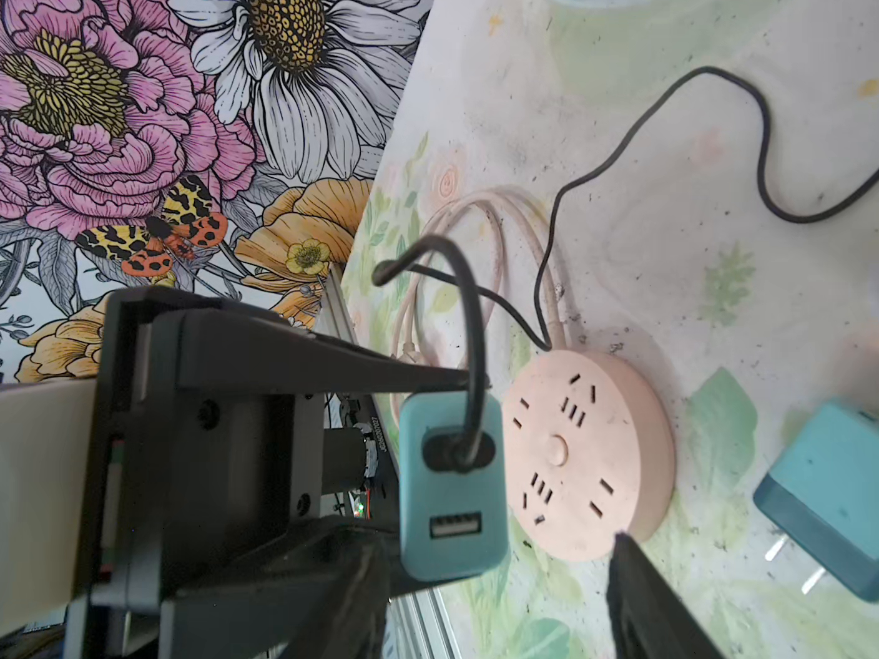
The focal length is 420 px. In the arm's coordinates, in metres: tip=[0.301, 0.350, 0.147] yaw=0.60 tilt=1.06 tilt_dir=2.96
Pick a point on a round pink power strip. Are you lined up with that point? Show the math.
Round pink power strip: at (584, 453)
Going straight down, the gripper lands at: (750, 486)
Error right in the image ≈ -0.066 m
Error up in the image ≈ 0.009 m
Image right, in the arm's axes = (cos(yaw), sin(yaw)) = (cos(0.60), sin(0.60)) = (0.825, 0.565)
Image up, in the arm's axes = (-sin(yaw), cos(yaw)) = (-0.565, 0.825)
Move = error right · image right + error up · image up = -0.066 · (0.825, 0.565) + 0.009 · (-0.565, 0.825) = (-0.060, -0.030) m
Target = tip + move = (0.301, 0.350) + (-0.060, -0.030) = (0.241, 0.320) m
Length of the move = √((-0.060)² + (-0.030)²) = 0.067 m
Lined up (within 0.02 m)? 0.067 ≥ 0.02, so no
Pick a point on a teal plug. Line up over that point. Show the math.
Teal plug: at (450, 487)
Going straight down, the gripper lands at: (750, 486)
Error right in the image ≈ -0.012 m
Error up in the image ≈ 0.012 m
Image right, in the arm's axes = (cos(yaw), sin(yaw)) = (cos(0.60), sin(0.60)) = (0.825, 0.565)
Image up, in the arm's axes = (-sin(yaw), cos(yaw)) = (-0.565, 0.825)
Move = error right · image right + error up · image up = -0.012 · (0.825, 0.565) + 0.012 · (-0.565, 0.825) = (-0.017, 0.003) m
Target = tip + move = (0.301, 0.350) + (-0.017, 0.003) = (0.284, 0.353) m
Length of the move = √((-0.017)² + 0.003²) = 0.017 m
Lined up before moving (within 0.02 m)? 0.017 < 0.02, so yes
